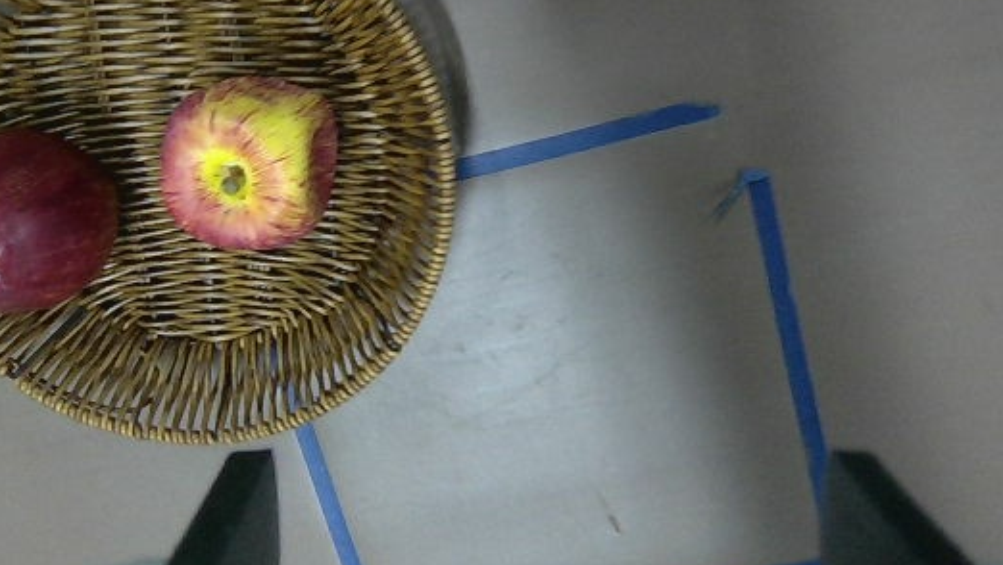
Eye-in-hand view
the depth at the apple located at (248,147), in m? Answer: 0.330 metres
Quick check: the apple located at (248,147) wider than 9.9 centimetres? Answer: no
